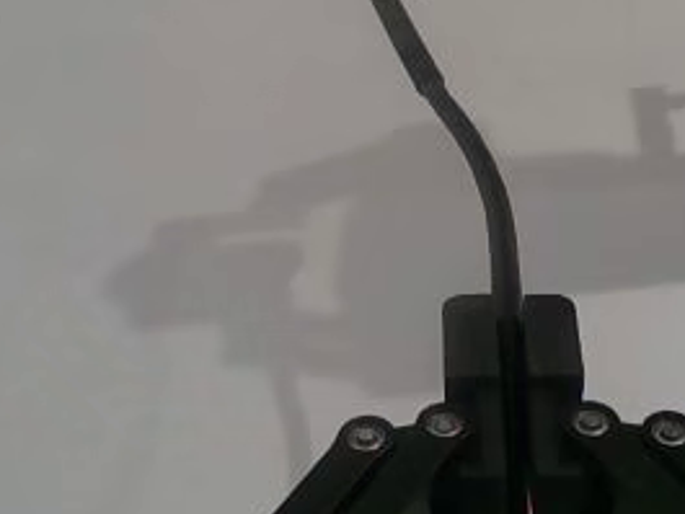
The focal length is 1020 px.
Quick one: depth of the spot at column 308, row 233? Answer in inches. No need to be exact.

12 inches

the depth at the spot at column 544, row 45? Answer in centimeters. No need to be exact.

35 centimeters

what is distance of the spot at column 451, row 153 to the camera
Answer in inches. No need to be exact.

13 inches

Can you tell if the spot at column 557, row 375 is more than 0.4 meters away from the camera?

No

